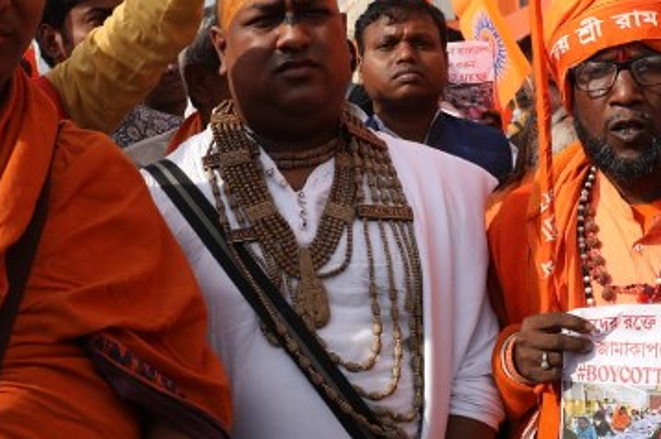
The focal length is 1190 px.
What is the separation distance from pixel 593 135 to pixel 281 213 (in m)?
0.76

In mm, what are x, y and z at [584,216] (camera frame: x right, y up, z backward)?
(613, 7, -2849)

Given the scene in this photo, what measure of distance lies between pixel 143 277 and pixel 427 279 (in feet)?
2.50

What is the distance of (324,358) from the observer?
2534 mm

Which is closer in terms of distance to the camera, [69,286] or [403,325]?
[69,286]

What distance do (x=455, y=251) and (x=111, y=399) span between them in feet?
3.28

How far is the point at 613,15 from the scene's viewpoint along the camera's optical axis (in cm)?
277

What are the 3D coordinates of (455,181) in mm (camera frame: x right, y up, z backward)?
(303, 92, -2881)

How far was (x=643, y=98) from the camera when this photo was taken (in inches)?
108

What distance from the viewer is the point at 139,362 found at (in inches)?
80.9

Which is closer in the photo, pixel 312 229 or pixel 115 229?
pixel 115 229

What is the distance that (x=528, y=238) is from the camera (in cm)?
283

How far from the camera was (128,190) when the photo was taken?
87.8 inches

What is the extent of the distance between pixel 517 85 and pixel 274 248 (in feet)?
16.6

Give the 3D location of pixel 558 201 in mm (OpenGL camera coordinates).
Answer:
(551, 42, -2854)

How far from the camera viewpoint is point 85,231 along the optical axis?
6.86 ft

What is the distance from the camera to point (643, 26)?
2.75 metres

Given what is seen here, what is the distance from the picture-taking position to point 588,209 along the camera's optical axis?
9.41ft

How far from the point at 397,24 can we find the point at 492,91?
13.4 feet

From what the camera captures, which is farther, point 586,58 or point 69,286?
point 586,58

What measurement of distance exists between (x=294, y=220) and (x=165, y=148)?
1348 mm
